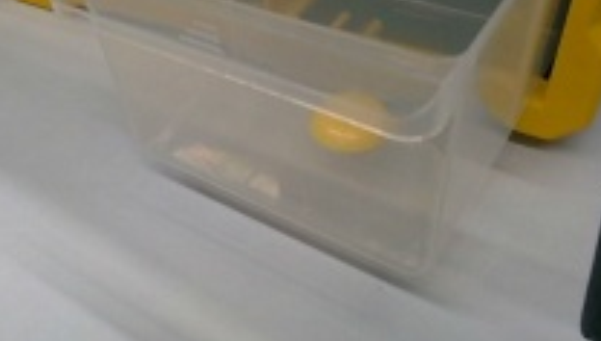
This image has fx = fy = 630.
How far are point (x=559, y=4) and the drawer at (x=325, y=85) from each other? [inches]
4.6 inches
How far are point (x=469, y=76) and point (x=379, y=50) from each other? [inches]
0.7 inches
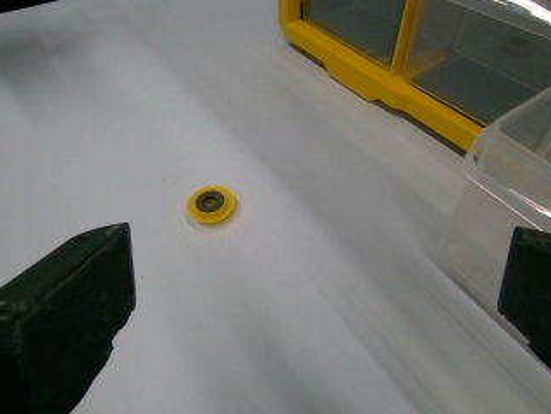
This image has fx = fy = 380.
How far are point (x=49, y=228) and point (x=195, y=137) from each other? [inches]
4.6 inches
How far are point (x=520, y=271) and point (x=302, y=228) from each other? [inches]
5.9 inches
